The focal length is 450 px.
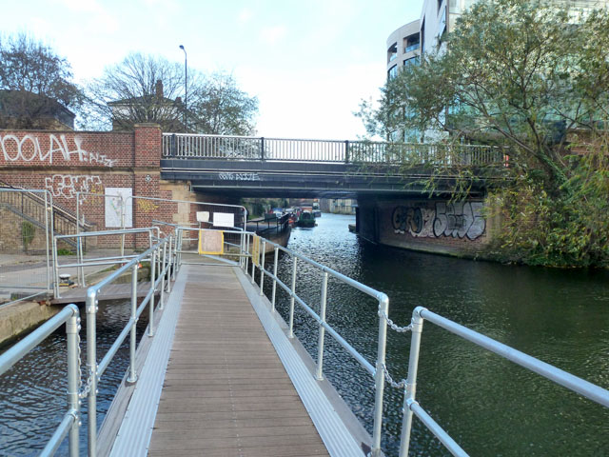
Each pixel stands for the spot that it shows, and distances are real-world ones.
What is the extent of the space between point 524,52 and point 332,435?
16.3 meters

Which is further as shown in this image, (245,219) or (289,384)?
(245,219)

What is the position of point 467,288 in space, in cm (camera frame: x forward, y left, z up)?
(1329, -484, -179)

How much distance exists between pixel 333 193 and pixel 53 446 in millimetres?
26434

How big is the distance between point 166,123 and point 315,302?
23000 mm

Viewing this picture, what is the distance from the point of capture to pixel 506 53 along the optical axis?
51.2ft

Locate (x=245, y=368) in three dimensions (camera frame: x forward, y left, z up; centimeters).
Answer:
(451, 60, -141)

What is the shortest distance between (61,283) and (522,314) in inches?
394

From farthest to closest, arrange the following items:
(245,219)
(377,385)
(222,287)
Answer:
1. (245,219)
2. (222,287)
3. (377,385)

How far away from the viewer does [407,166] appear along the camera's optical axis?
694 inches

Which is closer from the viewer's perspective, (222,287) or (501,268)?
(222,287)

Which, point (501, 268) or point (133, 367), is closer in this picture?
point (133, 367)

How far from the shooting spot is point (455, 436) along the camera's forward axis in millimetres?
5027

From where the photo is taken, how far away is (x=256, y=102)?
33.2m

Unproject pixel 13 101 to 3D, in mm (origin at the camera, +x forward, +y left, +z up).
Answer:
(28734, 18655, 8152)

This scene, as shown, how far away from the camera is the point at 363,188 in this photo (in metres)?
18.9

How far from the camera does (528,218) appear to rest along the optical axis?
17.0m

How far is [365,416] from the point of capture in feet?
17.8

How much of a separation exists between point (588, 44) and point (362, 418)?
1540 cm

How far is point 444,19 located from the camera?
96.9 ft

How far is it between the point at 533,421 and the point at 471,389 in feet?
3.02

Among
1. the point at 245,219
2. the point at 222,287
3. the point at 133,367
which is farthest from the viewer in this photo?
the point at 245,219

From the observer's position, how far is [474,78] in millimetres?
16547
